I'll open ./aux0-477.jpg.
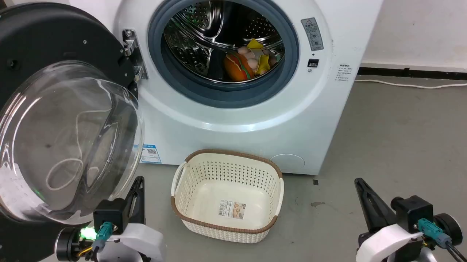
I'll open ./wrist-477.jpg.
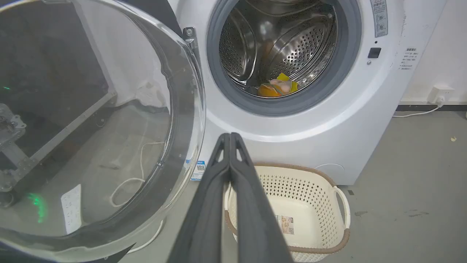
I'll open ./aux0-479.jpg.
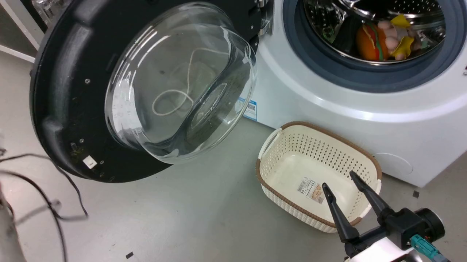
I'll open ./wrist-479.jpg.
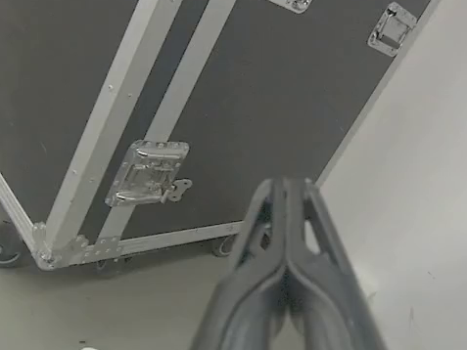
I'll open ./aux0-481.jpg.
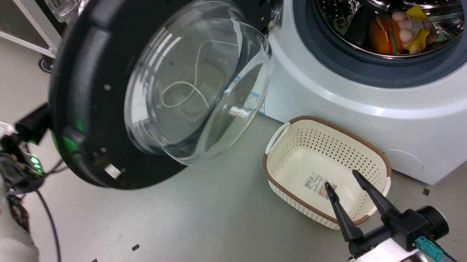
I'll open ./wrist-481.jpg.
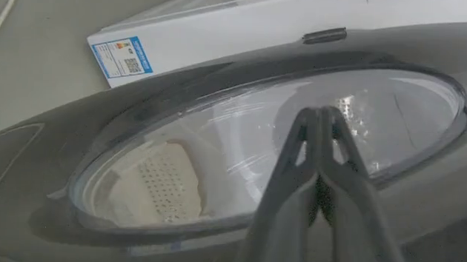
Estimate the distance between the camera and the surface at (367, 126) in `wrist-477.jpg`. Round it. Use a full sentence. The photo places the surface at (367, 126) in `wrist-477.jpg` at a depth of 48 centimeters.
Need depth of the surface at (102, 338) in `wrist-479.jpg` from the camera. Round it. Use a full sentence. Along the camera's viewing axis, the surface at (102, 338) in `wrist-479.jpg` is 96 centimeters out.
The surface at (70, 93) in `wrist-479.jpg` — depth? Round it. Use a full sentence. From the lens, the surface at (70, 93) in `wrist-479.jpg` is about 87 centimeters away.
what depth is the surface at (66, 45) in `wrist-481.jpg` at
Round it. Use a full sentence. The surface at (66, 45) in `wrist-481.jpg` sits 70 centimeters from the camera.
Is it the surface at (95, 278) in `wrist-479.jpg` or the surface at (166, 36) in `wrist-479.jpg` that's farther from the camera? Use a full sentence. Between the surface at (166, 36) in `wrist-479.jpg` and the surface at (95, 278) in `wrist-479.jpg`, the one that lies farther from the camera is the surface at (95, 278) in `wrist-479.jpg`.
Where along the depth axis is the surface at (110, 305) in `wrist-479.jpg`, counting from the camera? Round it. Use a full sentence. Relative to the camera, the surface at (110, 305) in `wrist-479.jpg` sits at a depth of 105 centimeters.
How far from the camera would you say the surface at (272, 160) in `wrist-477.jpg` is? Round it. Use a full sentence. The surface at (272, 160) in `wrist-477.jpg` has a depth from the camera of 59 centimeters.
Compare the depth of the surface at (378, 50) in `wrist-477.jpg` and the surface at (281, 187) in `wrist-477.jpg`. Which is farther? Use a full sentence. Out of the surface at (378, 50) in `wrist-477.jpg` and the surface at (281, 187) in `wrist-477.jpg`, the one further from the camera is the surface at (281, 187) in `wrist-477.jpg`.
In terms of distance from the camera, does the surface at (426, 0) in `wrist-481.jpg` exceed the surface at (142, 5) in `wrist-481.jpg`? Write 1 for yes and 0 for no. 0
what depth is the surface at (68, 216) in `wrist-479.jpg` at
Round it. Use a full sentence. From where the picture was taken, the surface at (68, 216) in `wrist-479.jpg` is about 89 centimeters away.
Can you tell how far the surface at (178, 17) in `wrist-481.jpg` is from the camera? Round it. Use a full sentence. The camera depth at the surface at (178, 17) in `wrist-481.jpg` is 69 centimeters.
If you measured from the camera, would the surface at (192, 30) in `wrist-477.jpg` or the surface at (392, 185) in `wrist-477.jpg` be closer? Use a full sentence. Comparing the surface at (192, 30) in `wrist-477.jpg` with the surface at (392, 185) in `wrist-477.jpg`, the nearer to the camera is the surface at (192, 30) in `wrist-477.jpg`.
